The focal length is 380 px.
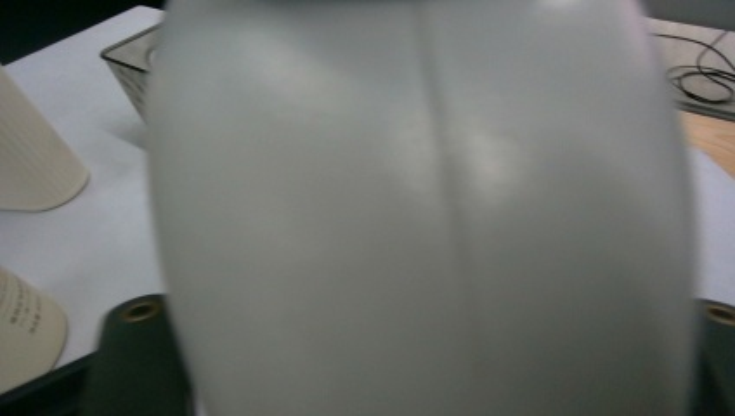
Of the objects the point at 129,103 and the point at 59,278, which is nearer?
the point at 59,278

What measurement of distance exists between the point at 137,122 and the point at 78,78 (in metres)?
0.134

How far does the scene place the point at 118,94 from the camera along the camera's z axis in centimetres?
39.8

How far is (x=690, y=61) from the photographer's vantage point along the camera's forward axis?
1199mm

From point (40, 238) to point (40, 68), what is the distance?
0.289 metres

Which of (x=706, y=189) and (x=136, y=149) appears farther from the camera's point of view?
(x=136, y=149)

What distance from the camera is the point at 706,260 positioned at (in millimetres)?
239

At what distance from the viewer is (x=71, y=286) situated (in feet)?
0.814

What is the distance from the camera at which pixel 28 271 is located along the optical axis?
0.846 ft

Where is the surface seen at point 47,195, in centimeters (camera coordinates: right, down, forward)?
(-24.5, -1.0, 28.7)

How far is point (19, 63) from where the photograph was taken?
45.1cm

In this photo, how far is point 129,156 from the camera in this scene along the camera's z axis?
0.330 m

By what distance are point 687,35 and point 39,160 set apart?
1.745m

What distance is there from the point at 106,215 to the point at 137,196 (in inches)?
1.00

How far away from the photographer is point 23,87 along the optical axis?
41.5 cm

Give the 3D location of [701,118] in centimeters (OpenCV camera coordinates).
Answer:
(29.7, -7.9, 33.2)

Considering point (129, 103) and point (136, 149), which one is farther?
point (129, 103)

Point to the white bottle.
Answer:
[416,189]
